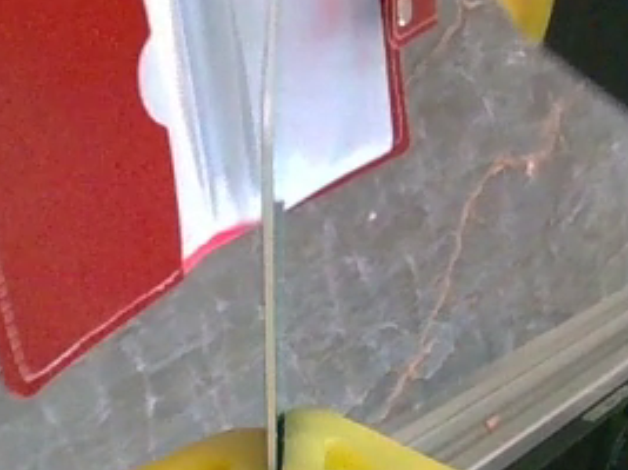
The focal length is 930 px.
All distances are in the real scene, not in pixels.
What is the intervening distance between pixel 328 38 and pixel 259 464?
188 millimetres

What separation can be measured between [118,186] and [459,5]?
6.22 inches

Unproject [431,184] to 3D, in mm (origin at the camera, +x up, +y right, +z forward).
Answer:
(18, 40, 322)

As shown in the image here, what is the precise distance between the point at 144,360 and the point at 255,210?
49mm

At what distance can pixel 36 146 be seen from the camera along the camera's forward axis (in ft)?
0.608

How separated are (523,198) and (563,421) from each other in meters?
0.119

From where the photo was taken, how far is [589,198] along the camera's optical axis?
0.412 m

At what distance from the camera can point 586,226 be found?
1.362 feet

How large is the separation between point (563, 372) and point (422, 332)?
0.115 m

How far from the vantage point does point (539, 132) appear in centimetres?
37.0

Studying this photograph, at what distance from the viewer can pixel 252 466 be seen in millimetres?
82

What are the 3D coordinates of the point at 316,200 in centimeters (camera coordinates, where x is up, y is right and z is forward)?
(1.1, 0.1, 28.1)

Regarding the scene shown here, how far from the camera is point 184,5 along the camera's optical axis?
8.59 inches

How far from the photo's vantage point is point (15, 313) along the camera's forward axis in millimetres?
188

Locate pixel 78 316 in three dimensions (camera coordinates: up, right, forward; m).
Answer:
(-0.017, -0.052, 0.205)

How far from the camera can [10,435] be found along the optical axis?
219 millimetres

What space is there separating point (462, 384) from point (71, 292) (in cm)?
19.8

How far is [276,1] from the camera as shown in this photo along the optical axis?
23.8cm
